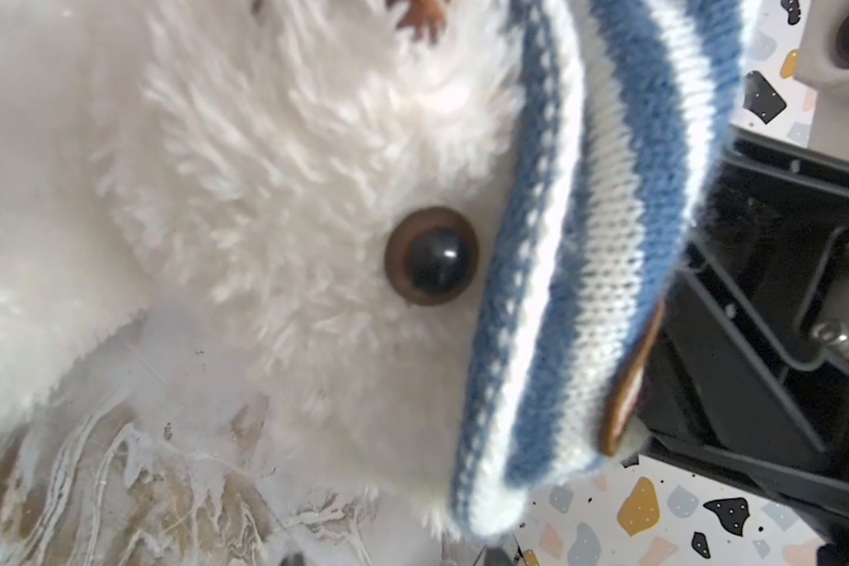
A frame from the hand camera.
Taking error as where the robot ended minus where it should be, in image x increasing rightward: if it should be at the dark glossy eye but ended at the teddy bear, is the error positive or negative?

negative

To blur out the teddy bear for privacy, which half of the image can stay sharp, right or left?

right

